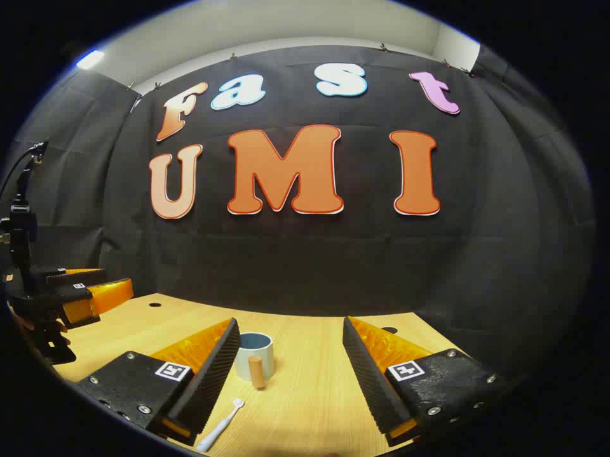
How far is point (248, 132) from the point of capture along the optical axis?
582mm

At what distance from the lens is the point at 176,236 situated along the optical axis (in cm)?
66.1

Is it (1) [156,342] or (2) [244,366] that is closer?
(2) [244,366]

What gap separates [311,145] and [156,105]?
2.940 ft

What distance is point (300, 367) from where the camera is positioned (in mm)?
329

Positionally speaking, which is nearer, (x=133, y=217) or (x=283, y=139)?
(x=283, y=139)

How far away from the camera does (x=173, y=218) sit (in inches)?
25.71

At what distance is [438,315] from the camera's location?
1.815 feet

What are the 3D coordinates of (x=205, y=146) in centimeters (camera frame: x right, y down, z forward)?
(-34.7, -33.8, 61.0)

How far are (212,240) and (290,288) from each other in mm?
319

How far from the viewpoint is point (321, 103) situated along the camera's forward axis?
55.1cm

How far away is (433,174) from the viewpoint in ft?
1.70

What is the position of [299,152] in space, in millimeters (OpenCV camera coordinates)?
(-13, -255, 567)

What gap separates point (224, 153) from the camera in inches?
23.70

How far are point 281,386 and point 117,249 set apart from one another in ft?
2.89

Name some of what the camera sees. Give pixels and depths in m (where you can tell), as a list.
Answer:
- toothbrush [220,426]
- cup [254,355]: 0.251 m

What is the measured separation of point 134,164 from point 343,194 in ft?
2.99
